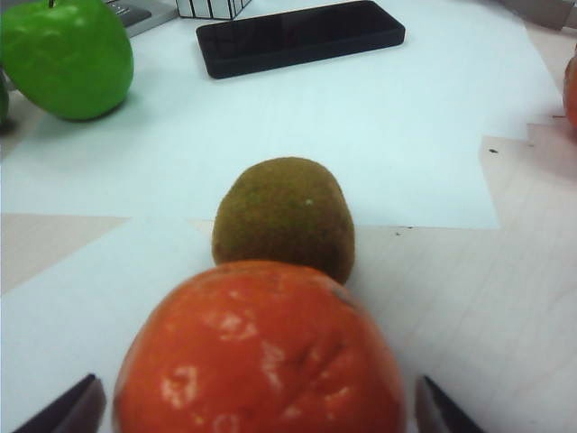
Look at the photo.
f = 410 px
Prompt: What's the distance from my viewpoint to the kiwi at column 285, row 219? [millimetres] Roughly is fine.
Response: ~146 millimeters

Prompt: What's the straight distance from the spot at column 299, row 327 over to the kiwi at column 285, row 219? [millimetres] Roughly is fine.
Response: ~64 millimeters

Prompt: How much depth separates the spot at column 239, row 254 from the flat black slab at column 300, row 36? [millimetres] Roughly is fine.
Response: ~195 millimeters

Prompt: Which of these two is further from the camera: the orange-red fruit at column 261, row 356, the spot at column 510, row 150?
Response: The spot at column 510, row 150

